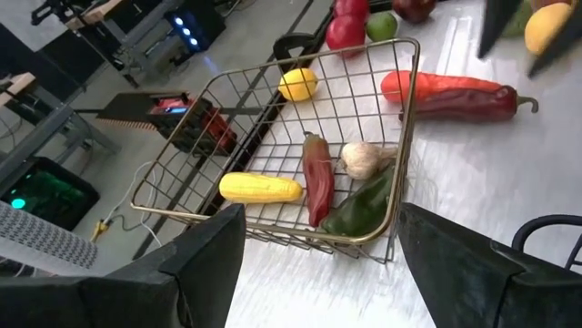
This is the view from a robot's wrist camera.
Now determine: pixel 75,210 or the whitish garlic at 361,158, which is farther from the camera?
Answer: Pixel 75,210
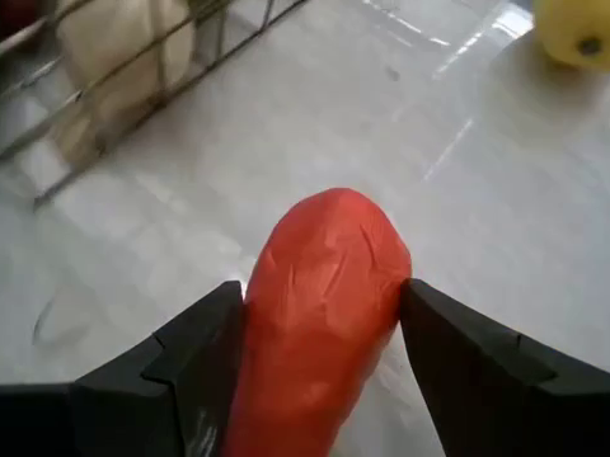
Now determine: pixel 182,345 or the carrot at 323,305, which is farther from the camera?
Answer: The carrot at 323,305
